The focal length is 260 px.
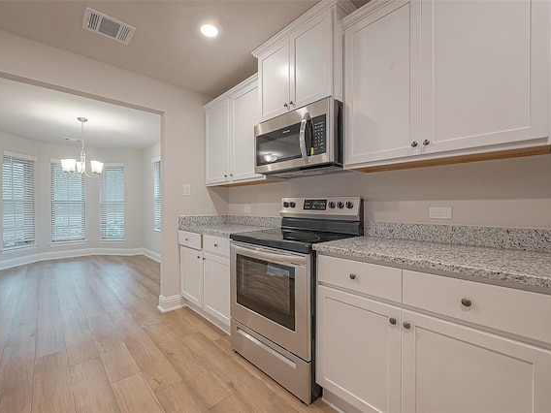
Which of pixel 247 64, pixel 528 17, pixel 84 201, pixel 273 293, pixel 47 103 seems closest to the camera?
pixel 528 17

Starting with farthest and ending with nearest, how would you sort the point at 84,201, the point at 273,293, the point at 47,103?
the point at 84,201 > the point at 47,103 > the point at 273,293

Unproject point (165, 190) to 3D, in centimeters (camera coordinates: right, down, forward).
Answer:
(-125, -18, 291)

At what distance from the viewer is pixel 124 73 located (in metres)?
2.64

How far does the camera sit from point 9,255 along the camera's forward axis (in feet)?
16.1

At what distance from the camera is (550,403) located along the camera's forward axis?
919mm

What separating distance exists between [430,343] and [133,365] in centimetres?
199

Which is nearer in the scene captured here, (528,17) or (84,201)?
(528,17)

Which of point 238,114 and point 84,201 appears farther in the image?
point 84,201

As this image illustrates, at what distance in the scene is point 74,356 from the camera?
2.04m

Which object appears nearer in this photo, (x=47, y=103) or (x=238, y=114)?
(x=238, y=114)

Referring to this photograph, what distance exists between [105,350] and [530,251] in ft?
9.71

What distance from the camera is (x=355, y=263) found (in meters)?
1.39

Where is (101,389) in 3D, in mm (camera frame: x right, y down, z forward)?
(-1139, 1193, 1671)

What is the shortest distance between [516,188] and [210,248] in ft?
7.41

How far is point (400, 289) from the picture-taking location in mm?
1236

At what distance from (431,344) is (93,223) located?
283 inches

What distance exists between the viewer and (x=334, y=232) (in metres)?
2.05

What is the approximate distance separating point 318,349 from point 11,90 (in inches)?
172

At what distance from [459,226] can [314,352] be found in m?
1.14

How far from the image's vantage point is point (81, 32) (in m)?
2.05

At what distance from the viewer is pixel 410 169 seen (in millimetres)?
1785

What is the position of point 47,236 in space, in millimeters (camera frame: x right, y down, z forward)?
(-5078, 655, 5642)
